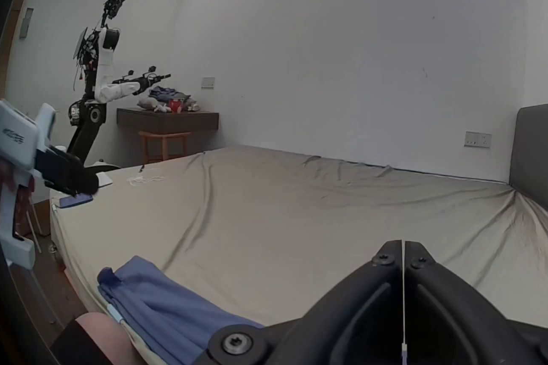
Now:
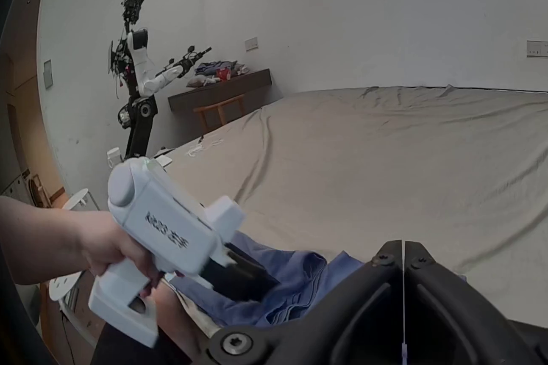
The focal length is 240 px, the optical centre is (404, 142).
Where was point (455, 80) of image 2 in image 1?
[395, 161]
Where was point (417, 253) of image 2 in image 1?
on the gripper
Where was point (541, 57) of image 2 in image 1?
[478, 147]
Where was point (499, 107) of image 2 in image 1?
[433, 193]
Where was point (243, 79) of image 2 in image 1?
[193, 116]
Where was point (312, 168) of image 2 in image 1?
[252, 232]
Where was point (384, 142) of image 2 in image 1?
[322, 217]
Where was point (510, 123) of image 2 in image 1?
[442, 209]
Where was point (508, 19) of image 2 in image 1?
[451, 110]
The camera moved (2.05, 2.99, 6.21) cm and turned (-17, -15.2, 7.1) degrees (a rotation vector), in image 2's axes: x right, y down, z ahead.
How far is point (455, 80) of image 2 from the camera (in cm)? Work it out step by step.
In image 1: (395, 161)
Lens distortion: small
Corrected for the turn = (395, 161) rotated by (17, 15.2, -7.1) degrees = (458, 85)
Parallax in y = 85 - 80 = 5 px, too small to triangulate
Estimated depth: about 140.9 cm
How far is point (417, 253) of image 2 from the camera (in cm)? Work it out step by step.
In image 1: it moves with the camera, so can't triangulate
Estimated depth: about 9.3 cm
